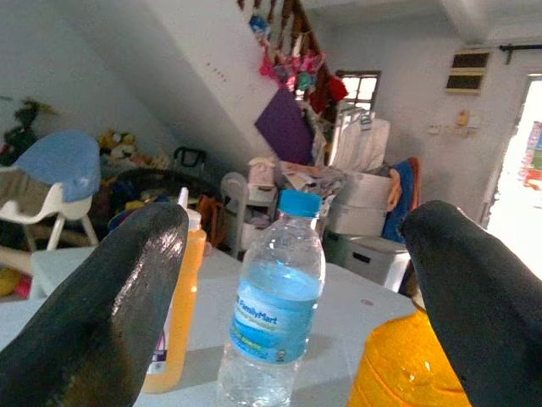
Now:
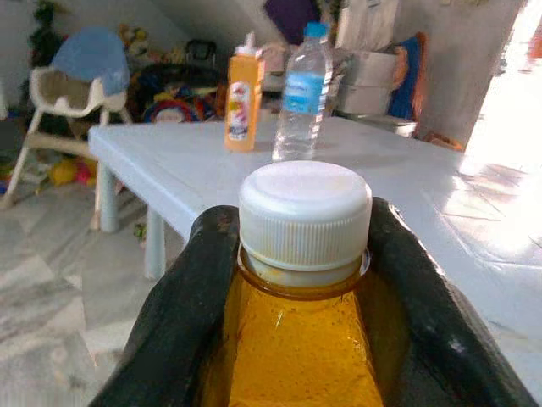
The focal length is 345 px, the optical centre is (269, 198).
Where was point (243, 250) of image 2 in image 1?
out of view
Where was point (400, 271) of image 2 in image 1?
on the gripper
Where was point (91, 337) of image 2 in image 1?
out of view
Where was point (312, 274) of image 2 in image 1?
out of view
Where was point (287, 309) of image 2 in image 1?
out of view
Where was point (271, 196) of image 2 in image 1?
out of view
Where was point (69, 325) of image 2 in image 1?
out of view
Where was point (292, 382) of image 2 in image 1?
out of view
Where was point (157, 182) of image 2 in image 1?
out of view
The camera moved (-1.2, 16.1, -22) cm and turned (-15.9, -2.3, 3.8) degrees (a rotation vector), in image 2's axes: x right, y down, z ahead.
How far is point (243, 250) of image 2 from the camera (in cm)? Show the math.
Same point in image 1: out of view, so can't triangulate
Depth ≈ 7.3 cm
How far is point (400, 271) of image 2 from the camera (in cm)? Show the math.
Same point in image 1: it moves with the camera, so can't triangulate
Depth ≈ 6.7 cm
